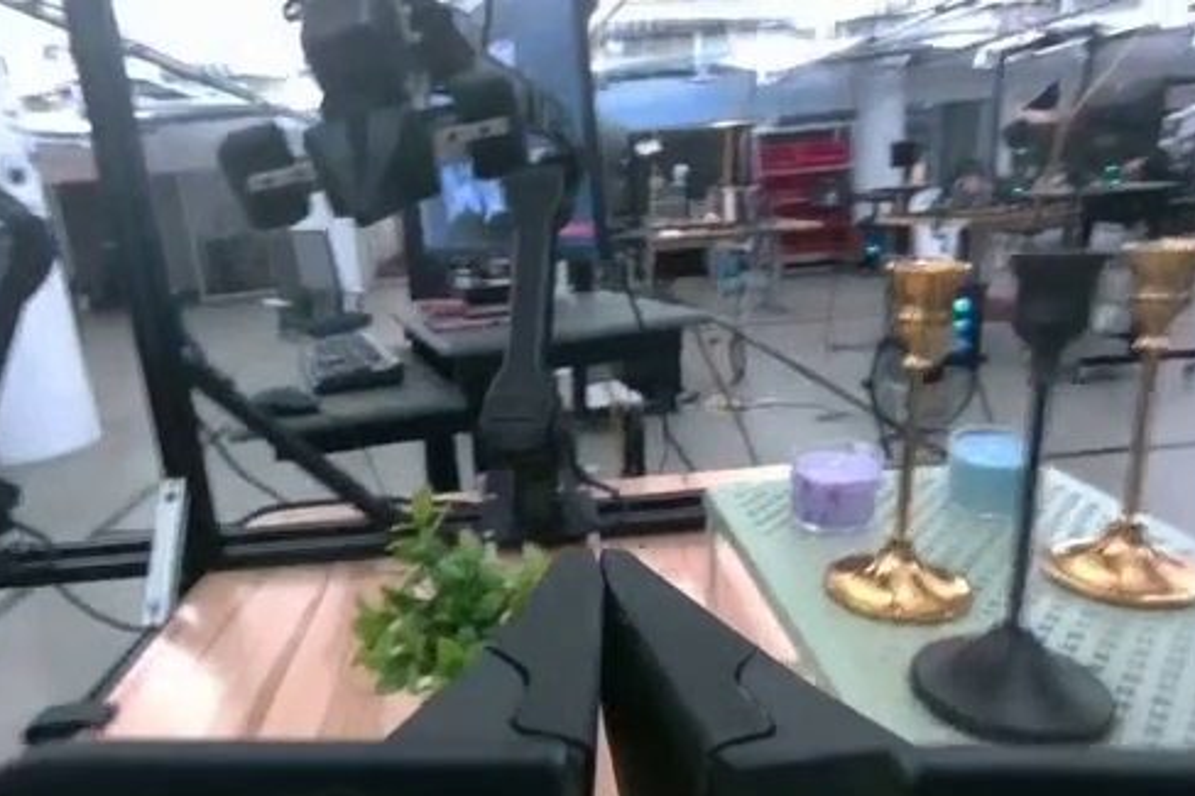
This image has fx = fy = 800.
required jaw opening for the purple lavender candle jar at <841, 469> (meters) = 0.049
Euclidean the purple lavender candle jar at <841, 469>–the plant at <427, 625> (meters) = 0.262
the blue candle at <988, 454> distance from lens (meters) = 0.459
